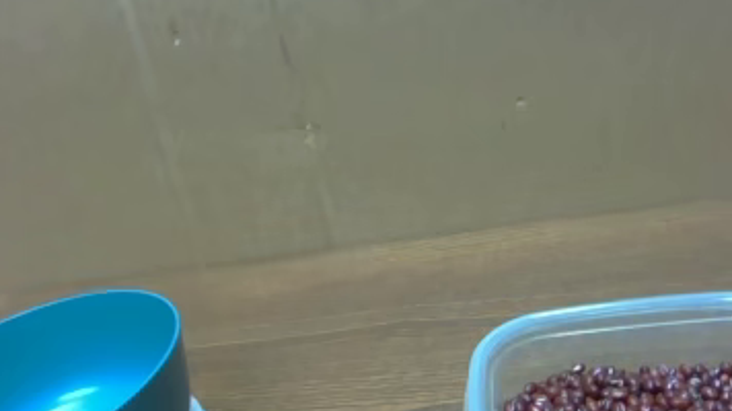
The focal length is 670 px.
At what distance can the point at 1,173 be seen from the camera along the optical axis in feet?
2.26

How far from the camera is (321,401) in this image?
1.399 feet

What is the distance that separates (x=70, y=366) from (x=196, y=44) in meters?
0.32

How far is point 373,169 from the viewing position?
623 millimetres

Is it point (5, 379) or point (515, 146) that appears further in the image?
point (515, 146)

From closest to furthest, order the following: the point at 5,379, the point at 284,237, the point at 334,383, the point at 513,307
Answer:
the point at 5,379, the point at 334,383, the point at 513,307, the point at 284,237

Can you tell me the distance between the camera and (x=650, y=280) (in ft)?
1.58

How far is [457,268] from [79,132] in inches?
15.38

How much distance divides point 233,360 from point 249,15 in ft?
0.97

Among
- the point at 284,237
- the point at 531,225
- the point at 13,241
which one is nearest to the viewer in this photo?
the point at 531,225

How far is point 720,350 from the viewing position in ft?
1.04

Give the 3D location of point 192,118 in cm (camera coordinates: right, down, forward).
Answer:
(-16.3, -8.1, 63.5)

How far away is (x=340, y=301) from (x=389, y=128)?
16.3cm

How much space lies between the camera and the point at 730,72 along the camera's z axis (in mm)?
545

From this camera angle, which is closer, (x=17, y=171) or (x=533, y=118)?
(x=533, y=118)

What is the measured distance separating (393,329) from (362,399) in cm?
8.2

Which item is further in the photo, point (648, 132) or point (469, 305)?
point (648, 132)

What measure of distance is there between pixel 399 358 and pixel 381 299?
0.302 feet

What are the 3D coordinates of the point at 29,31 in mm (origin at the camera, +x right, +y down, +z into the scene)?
(-312, -160, 631)

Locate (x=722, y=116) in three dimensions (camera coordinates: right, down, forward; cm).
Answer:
(29.4, -7.3, 55.6)

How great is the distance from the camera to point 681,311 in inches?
12.55

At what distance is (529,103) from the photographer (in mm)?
579

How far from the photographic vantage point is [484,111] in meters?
0.59
